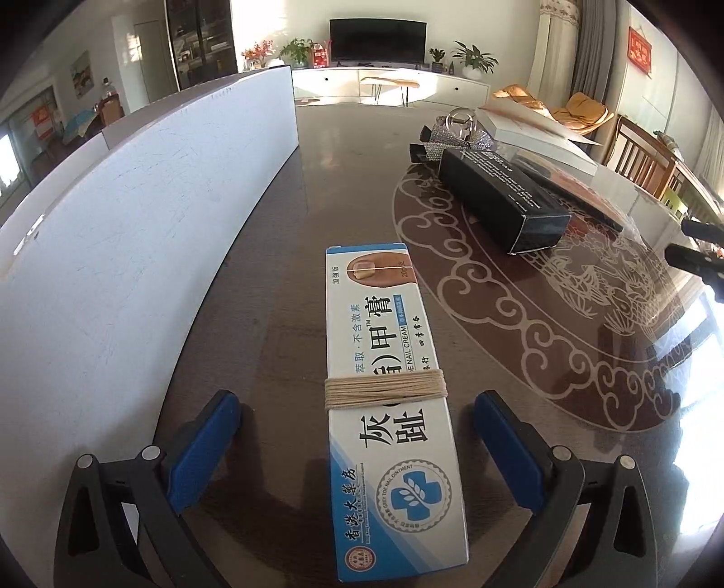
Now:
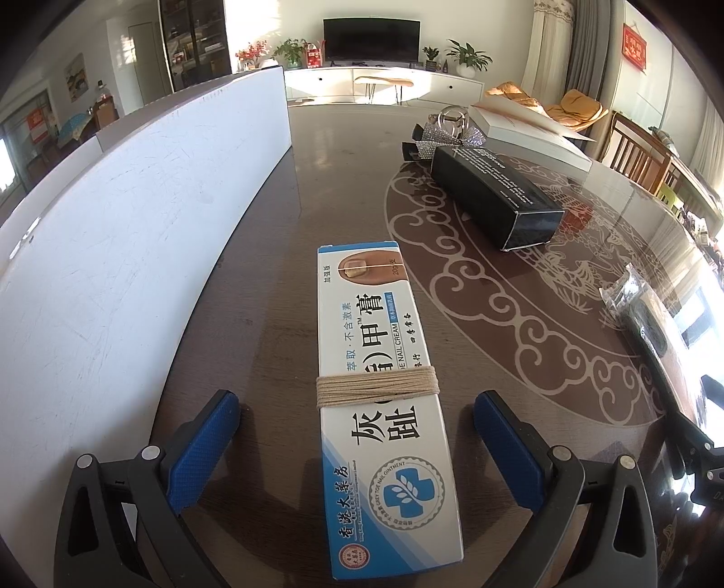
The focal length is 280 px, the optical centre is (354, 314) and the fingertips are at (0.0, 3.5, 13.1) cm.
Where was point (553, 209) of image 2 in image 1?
[560, 213]
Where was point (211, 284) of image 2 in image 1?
[217, 283]
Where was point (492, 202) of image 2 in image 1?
[500, 205]
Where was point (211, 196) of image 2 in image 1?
[218, 195]
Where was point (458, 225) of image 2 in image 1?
[465, 228]
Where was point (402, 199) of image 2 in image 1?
[410, 200]
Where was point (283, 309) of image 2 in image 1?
[289, 309]
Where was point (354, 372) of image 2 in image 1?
[363, 374]
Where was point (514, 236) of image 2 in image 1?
[522, 240]
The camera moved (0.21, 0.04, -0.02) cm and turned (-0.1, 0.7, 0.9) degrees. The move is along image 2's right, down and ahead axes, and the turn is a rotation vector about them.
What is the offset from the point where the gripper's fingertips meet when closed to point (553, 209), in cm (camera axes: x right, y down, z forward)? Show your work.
Match in image 1: (560, 213)
Lens distortion: too large to triangulate
Depth ~ 14.7 cm
Right of the camera ~ 13.8 cm
Down from the camera ~ -7.3 cm
Offset = (right, down, depth) - fingertips = (13.8, -7.3, 14.7) - (0.0, 3.5, 13.1) = (13.8, -10.8, 1.6) cm
Between the fingers? no
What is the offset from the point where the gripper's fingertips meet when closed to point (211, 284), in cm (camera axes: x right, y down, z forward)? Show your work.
Match in image 1: (217, 283)
Lens distortion: too large to triangulate
Depth ~ 15.4 cm
Right of the camera ~ -8.7 cm
Down from the camera ~ -1.8 cm
Offset = (right, down, depth) - fingertips = (-8.7, -1.8, 15.4) - (0.0, 3.5, 13.1) = (-8.7, -5.3, 2.3) cm
Between the fingers? no
